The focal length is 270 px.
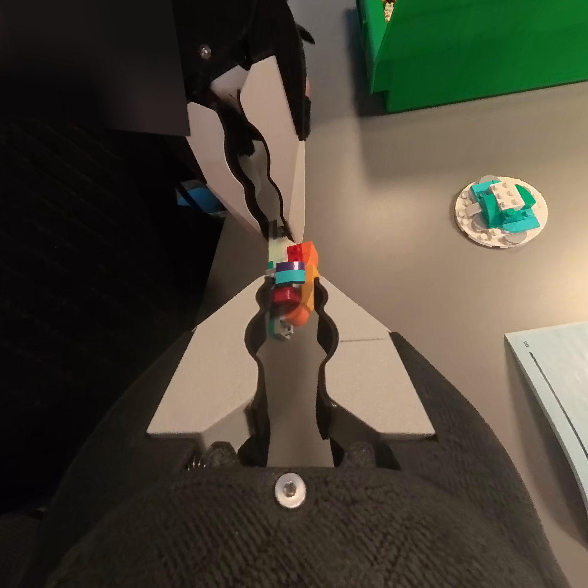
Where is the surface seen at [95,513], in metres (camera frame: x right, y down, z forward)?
(-0.037, 0.041, 0.049)

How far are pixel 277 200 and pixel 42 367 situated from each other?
0.696 ft

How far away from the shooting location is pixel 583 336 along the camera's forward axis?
0.592ft

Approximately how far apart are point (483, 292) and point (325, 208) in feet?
0.478

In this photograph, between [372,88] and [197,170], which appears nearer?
[197,170]

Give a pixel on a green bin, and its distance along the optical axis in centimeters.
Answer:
(493, 41), 21.2 centimeters

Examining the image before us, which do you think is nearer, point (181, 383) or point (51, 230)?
point (181, 383)

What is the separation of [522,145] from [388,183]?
0.377 feet

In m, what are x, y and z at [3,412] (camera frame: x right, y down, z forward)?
(-0.139, 0.057, 0.127)

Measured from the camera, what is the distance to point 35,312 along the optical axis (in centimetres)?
13.7

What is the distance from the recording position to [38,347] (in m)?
0.137

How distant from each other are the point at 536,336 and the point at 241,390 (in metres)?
0.214

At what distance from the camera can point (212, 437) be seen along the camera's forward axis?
2.47 inches

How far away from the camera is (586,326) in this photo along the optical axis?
0.600ft

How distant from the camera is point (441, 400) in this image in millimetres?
70

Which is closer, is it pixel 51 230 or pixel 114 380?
pixel 51 230

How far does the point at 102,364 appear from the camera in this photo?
0.168m

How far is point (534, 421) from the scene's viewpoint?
0.171 meters
